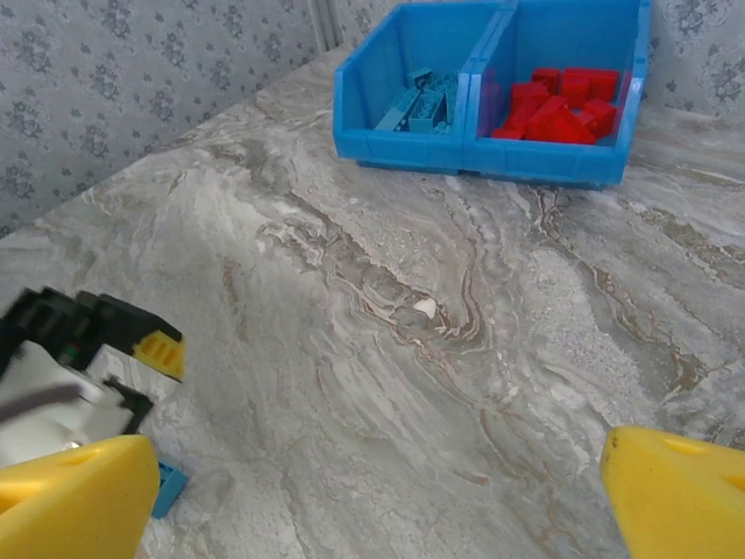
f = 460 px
gap between jaw tips and the bin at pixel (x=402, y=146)?

The straight-line distance between the gripper tips and the bin is 44.3 cm.

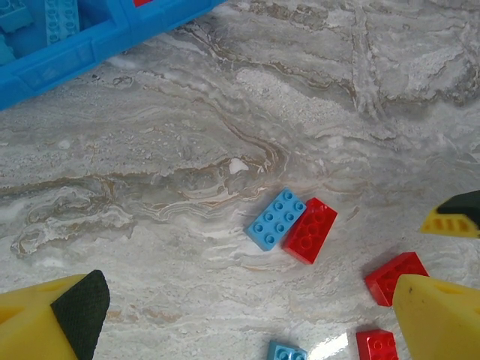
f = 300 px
gap between jaw tips and the blue lego at pixel (x=277, y=217)?

The straight-line distance between the gripper tips and the blue lego at pixel (x=277, y=217) is 21.4 cm.

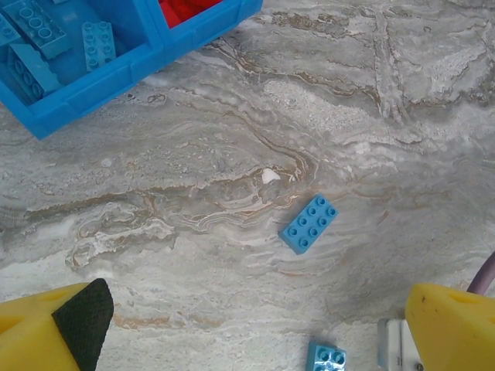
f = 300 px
gap between jaw tips and the light blue studded plastic brick at pixel (x=309, y=222)?

The straight-line distance between the gripper tips and the light blue studded plastic brick at pixel (x=309, y=222) is 24.3 cm.

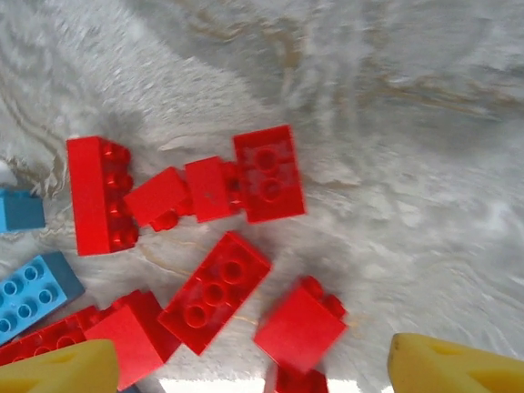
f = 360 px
gap between jaw tips and the red brick?

The straight-line distance between the gripper tips and the red brick is 9.0 cm.

